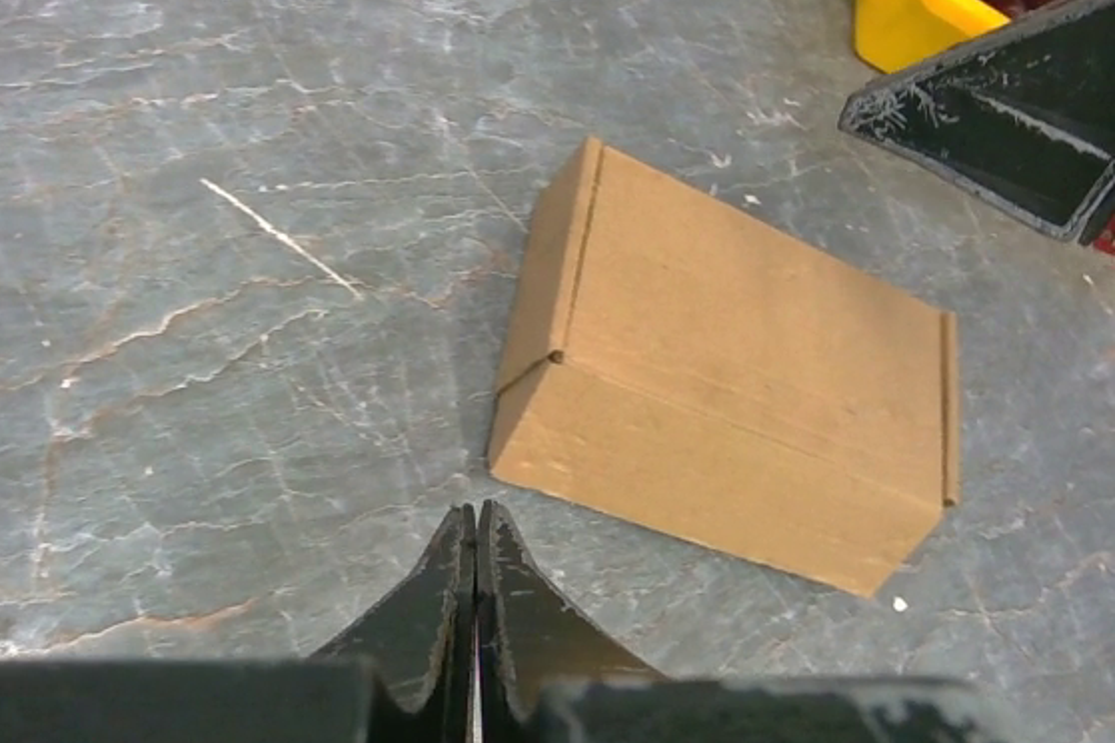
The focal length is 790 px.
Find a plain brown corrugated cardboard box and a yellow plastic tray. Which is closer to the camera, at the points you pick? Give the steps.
Plain brown corrugated cardboard box: at (718, 386), depth ~ 27.6 cm
Yellow plastic tray: at (912, 14), depth ~ 41.7 cm
Depths: 27.6 < 41.7
Closer to the camera: plain brown corrugated cardboard box
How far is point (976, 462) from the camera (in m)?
0.40
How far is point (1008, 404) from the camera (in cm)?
42.2
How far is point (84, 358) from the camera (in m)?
0.25
